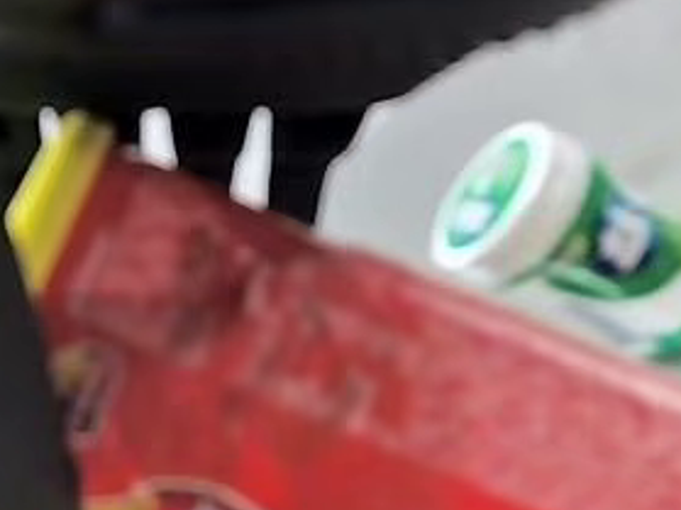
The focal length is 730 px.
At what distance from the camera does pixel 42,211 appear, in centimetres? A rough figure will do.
9 cm.
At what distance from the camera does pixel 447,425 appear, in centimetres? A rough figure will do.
9 cm.
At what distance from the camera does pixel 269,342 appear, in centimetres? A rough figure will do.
9 cm.
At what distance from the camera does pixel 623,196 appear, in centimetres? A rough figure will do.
22 cm.
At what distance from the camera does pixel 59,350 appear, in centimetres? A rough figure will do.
8 cm.
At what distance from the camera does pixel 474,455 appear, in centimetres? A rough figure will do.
9 cm.
